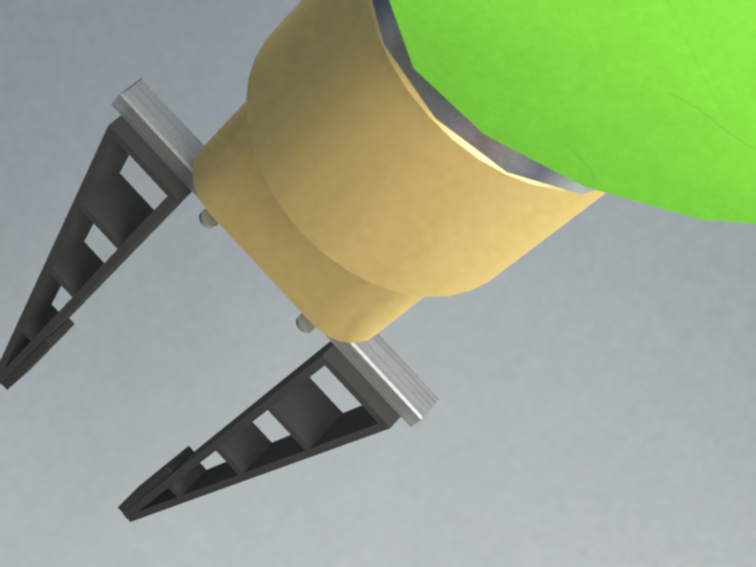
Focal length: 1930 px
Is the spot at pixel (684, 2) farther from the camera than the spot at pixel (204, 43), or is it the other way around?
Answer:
The spot at pixel (204, 43) is further away.
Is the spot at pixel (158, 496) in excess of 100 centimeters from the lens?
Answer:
No.
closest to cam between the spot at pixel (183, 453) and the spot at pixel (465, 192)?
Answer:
The spot at pixel (465, 192), it seems.
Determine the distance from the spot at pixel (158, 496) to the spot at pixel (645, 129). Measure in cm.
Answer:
Roughly 26.4 centimeters in a straight line.
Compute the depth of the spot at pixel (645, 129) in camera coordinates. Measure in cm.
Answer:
33.7 centimeters from the camera.
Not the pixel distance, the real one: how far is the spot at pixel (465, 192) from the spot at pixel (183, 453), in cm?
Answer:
The distance is about 19.2 centimeters.
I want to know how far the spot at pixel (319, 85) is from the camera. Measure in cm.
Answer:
The spot at pixel (319, 85) sits about 38.7 centimeters away.
